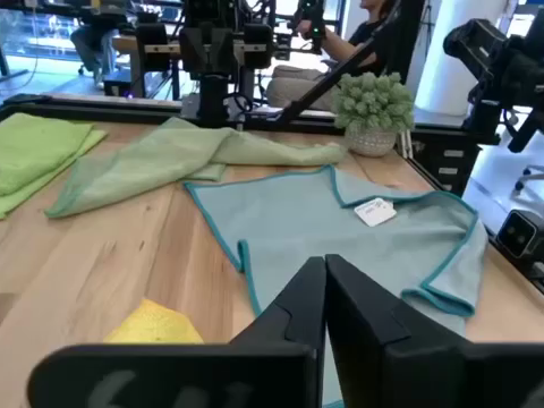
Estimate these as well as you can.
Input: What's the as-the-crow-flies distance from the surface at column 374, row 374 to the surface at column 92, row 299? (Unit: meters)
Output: 0.294
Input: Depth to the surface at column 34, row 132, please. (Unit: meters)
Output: 0.587
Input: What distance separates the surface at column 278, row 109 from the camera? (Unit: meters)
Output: 0.814
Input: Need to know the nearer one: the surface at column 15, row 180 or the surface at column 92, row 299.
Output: surface at column 92, row 299
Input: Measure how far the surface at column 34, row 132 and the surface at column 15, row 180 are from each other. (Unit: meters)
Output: 0.176
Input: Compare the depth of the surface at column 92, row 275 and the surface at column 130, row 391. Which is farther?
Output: surface at column 92, row 275
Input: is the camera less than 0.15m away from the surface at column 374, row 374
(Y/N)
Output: Y
